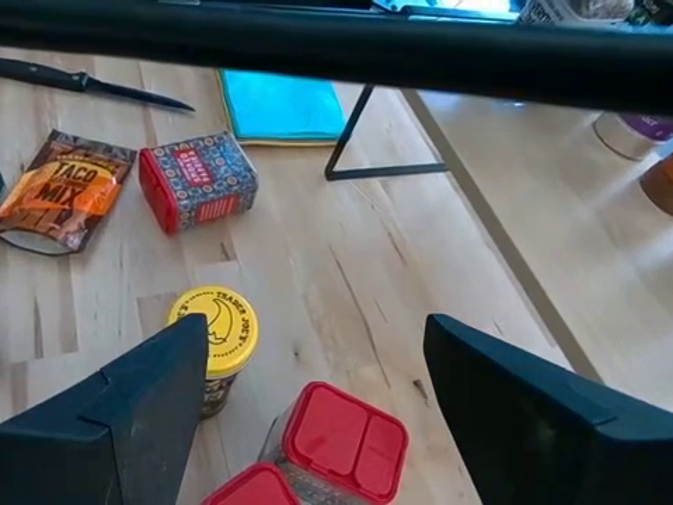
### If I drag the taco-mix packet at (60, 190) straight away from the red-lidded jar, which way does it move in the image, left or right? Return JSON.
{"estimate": "left"}

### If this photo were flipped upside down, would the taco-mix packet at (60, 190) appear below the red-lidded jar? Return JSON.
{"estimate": "yes"}

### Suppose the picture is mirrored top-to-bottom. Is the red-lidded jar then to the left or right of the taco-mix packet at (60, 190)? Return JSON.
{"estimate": "right"}

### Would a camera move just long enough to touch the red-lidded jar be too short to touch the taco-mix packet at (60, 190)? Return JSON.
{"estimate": "yes"}

